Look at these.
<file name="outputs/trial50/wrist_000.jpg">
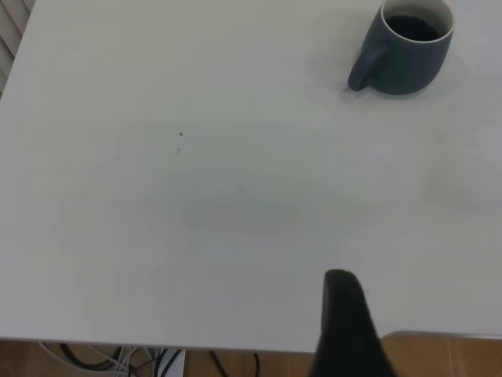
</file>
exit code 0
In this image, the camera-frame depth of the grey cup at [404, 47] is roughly 50.5 centimetres.
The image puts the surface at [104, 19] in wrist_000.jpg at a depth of 62.7 centimetres.
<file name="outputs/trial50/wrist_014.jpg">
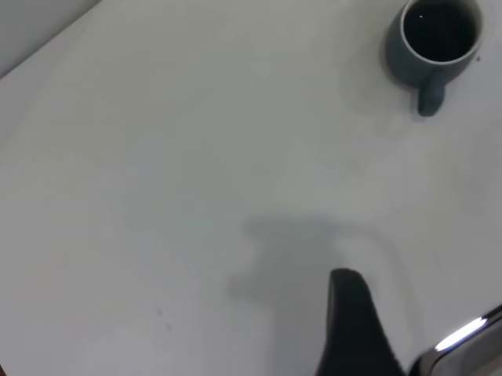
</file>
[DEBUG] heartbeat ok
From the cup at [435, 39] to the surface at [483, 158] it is 14.7 centimetres.
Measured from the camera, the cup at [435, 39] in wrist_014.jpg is 54.5 centimetres away.
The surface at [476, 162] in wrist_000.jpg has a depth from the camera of 54.1 centimetres.
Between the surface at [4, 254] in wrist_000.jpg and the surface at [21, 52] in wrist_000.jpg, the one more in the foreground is the surface at [4, 254] in wrist_000.jpg.
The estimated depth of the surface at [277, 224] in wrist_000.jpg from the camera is 50.7 centimetres.
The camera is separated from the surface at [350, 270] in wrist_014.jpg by 57.0 centimetres.
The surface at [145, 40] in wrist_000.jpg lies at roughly 61.3 centimetres from the camera.
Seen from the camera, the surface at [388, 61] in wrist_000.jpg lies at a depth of 53.0 centimetres.
